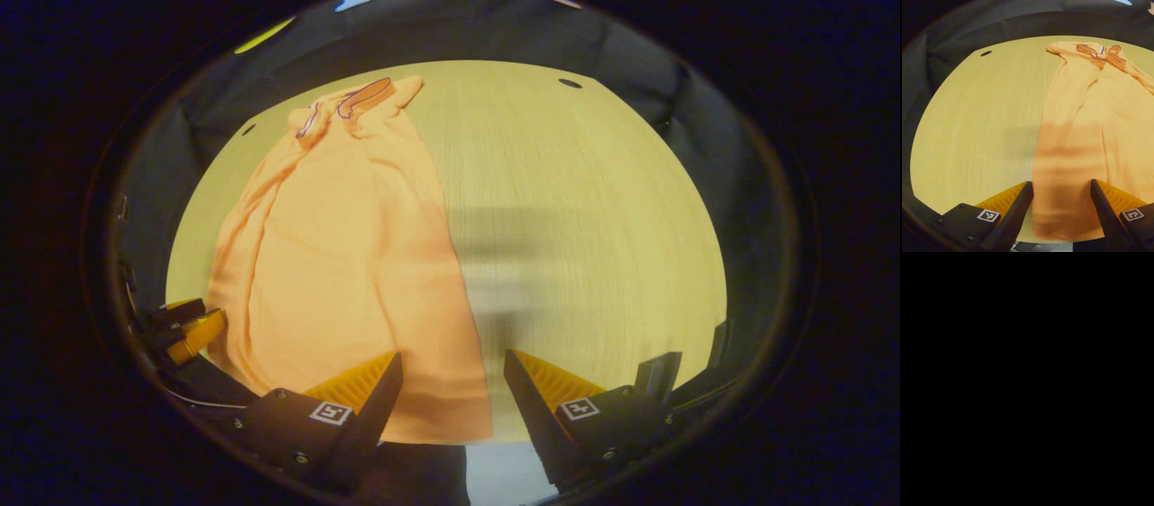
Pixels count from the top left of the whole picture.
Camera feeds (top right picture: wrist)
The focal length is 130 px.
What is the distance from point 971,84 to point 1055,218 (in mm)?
408

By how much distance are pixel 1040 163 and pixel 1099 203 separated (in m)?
0.096

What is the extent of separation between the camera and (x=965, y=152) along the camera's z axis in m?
0.206

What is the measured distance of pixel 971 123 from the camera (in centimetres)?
24.1

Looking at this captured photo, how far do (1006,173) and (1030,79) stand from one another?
0.744 ft

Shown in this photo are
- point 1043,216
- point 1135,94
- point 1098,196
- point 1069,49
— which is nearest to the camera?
point 1098,196

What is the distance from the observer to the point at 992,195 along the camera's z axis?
15.4cm

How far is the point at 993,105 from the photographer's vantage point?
25.2 cm

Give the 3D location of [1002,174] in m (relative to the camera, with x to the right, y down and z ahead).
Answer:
(-0.042, 0.078, 0.168)

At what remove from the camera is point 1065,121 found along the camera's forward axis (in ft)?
0.606

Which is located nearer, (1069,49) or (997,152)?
(997,152)

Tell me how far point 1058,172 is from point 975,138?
158mm

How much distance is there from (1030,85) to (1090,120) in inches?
6.20

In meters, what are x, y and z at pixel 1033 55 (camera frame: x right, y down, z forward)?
(-0.001, -0.269, 0.360)

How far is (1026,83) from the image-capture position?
0.268 m

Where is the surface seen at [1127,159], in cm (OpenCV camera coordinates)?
(13.5, 5.3, 12.6)

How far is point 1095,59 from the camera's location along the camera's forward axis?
0.241 m

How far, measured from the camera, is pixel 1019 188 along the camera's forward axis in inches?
4.97

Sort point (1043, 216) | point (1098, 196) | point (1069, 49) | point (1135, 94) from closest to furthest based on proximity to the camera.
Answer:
point (1098, 196)
point (1043, 216)
point (1135, 94)
point (1069, 49)

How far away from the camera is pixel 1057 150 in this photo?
164 millimetres

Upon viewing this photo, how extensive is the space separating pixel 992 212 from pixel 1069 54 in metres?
0.400

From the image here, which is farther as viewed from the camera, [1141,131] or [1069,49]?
[1069,49]

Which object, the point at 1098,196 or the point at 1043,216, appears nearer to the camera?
the point at 1098,196
